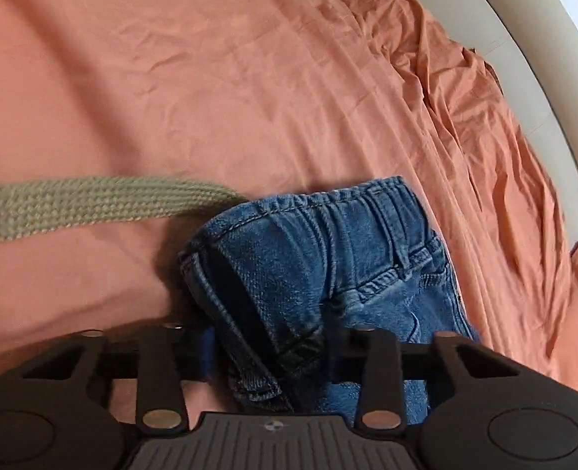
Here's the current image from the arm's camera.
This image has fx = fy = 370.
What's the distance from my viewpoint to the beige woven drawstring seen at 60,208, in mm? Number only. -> 99
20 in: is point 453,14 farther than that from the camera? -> Yes
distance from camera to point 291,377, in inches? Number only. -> 5
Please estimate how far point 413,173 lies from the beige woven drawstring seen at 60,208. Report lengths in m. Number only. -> 0.32
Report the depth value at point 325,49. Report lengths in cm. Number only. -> 33
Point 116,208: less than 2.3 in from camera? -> No
